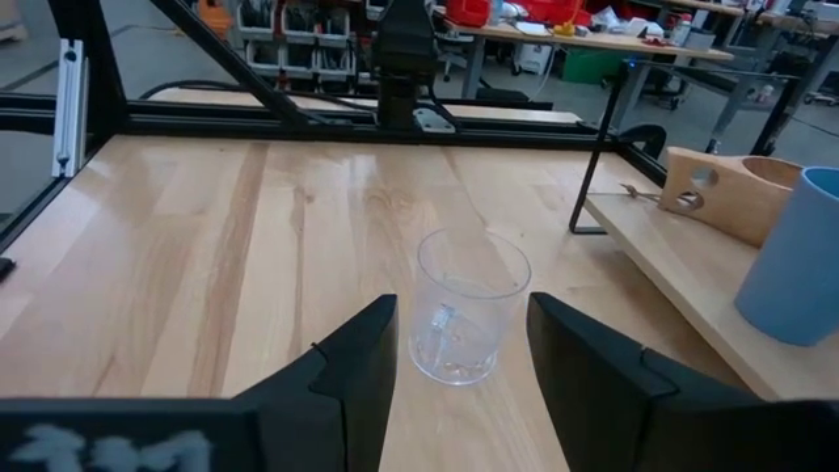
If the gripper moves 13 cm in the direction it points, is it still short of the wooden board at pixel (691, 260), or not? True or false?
True

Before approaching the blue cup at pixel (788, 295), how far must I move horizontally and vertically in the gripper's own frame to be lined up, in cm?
23.7 cm to the right; 8.0 cm down

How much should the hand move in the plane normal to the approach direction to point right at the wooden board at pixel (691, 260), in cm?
22.6 cm to the right; 9.2 cm down

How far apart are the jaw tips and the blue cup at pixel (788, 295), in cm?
29.4 cm

